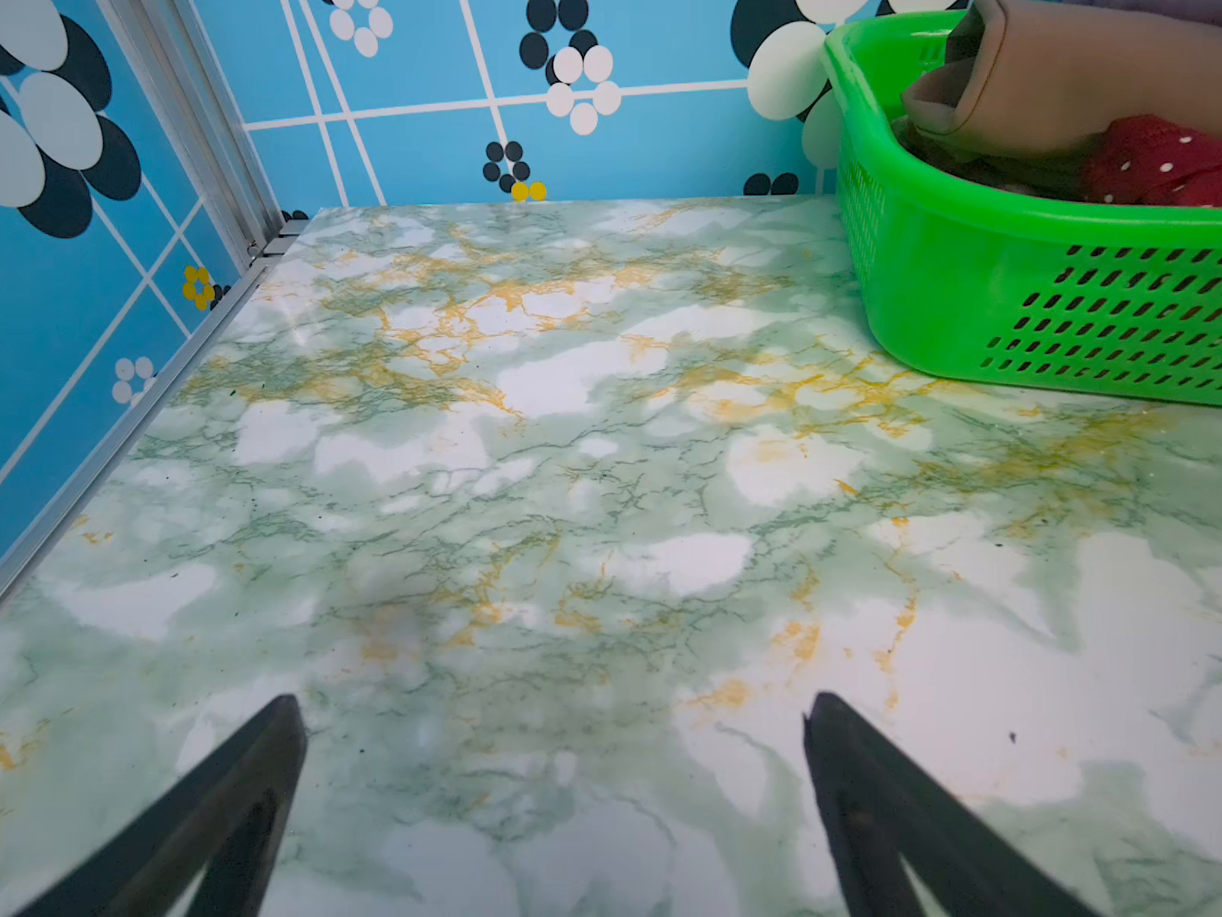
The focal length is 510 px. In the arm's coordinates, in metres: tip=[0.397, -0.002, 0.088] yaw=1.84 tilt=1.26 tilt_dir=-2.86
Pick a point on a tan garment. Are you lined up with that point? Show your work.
Tan garment: pixel (1050, 71)
Spot straight below the gripper: (558, 821)
Offset right in the picture: about 0.224 m
Offset up in the picture: about 0.226 m
Picture right, in the arm's axes = (cos(yaw), sin(yaw)) = (cos(1.84), sin(1.84)) = (-0.266, 0.964)
Picture up, in the arm's axes = (-sin(yaw), cos(yaw)) = (-0.964, -0.266)
Move = offset right * picture right + offset up * picture up = 0.224 * (-0.266, 0.964) + 0.226 * (-0.964, -0.266) = (-0.277, 0.156) m
New position = tip + move = (0.397, -0.002) + (-0.277, 0.156) = (0.120, 0.154) m
Length of the move = sqrt((-0.277)^2 + 0.156^2) = 0.318 m
Lined up (within 0.02 m)? 0.318 >= 0.02, so no
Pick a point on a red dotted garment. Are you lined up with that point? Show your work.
Red dotted garment: pixel (1142, 160)
Spot straight below the gripper: (558, 821)
Offset right in the picture: about 0.246 m
Offset up in the picture: about 0.185 m
Picture right, in the arm's axes = (cos(yaw), sin(yaw)) = (cos(1.84), sin(1.84)) = (-0.266, 0.964)
Picture up, in the arm's axes = (-sin(yaw), cos(yaw)) = (-0.964, -0.266)
Move = offset right * picture right + offset up * picture up = 0.246 * (-0.266, 0.964) + 0.185 * (-0.964, -0.266) = (-0.244, 0.188) m
New position = tip + move = (0.397, -0.002) + (-0.244, 0.188) = (0.153, 0.186) m
Length of the move = sqrt((-0.244)^2 + 0.188^2) = 0.308 m
Lined up (within 0.02 m)? 0.308 >= 0.02, so no
